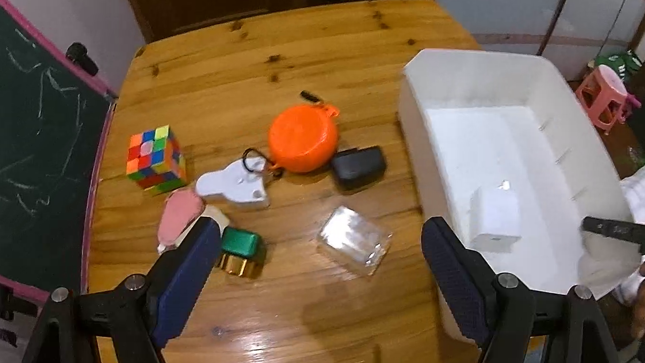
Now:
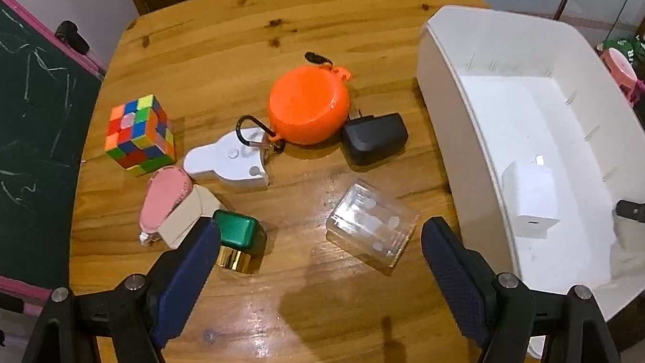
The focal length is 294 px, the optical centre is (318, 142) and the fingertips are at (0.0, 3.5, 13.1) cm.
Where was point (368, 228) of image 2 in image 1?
[351, 242]
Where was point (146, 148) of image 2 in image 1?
[163, 173]
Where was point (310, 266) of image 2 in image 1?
[303, 273]
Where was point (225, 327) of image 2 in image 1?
[231, 324]
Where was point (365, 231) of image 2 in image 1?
[348, 245]
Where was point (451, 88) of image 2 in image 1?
[421, 128]
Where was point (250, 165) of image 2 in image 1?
[253, 189]
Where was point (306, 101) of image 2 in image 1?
[300, 136]
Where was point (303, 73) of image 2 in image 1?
[298, 112]
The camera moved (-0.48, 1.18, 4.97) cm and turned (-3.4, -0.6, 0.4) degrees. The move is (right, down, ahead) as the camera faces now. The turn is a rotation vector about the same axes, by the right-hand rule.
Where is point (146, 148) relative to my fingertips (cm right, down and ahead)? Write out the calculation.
Match in image 1: (163, 173)
Lens distortion: too large to triangulate
Estimated depth ≈ 24.3 cm
Right of the camera ≈ -16.2 cm
Down from the camera ≈ 0.5 cm
Offset = (right, down, depth) - fingertips = (-16.2, 0.5, 24.3) - (0.0, 3.5, 13.1) = (-16.2, -3.0, 11.2) cm
Between the fingers? no
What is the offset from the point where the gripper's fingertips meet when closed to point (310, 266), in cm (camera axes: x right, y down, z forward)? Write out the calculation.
Match in image 1: (303, 273)
Lens distortion: too large to triangulate
Estimated depth ≈ 21.9 cm
Right of the camera ≈ -0.6 cm
Down from the camera ≈ 9.8 cm
Offset = (right, down, depth) - fingertips = (-0.6, 9.8, 21.9) - (0.0, 3.5, 13.1) = (-0.6, 6.3, 8.8) cm
Between the fingers? no
